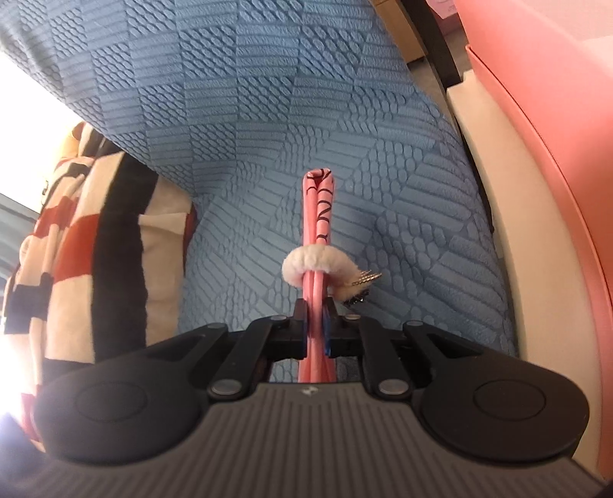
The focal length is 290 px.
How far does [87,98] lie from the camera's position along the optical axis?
0.224 m

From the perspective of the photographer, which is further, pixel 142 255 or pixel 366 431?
pixel 142 255

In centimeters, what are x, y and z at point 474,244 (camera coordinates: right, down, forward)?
(10.7, 0.3, 16.7)

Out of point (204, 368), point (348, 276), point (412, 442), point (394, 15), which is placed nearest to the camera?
point (412, 442)

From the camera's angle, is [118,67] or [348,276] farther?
[118,67]

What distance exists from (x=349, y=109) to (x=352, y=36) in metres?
0.080

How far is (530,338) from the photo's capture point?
0.433 feet

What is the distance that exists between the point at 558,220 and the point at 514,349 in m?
0.094

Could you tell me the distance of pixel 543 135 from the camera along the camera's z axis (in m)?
0.119

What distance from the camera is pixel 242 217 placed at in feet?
1.067

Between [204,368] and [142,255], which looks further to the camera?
[142,255]

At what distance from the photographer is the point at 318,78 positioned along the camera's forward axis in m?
0.249

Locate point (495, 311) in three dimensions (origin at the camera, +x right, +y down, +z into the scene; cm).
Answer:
(11.3, 4.4, 14.6)

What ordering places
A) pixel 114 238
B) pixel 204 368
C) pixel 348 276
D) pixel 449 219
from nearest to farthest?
pixel 204 368
pixel 348 276
pixel 449 219
pixel 114 238

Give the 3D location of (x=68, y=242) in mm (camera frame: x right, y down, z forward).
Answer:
(-336, 3, 285)

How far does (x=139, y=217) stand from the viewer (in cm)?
33.7

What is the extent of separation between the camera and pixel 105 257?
0.293m

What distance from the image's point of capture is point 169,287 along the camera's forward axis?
361 mm

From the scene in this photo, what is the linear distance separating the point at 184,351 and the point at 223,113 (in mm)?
282

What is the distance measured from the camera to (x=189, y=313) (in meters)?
0.339

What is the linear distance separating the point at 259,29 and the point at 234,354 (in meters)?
0.259

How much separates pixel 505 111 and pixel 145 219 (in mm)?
429

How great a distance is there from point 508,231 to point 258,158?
284 mm
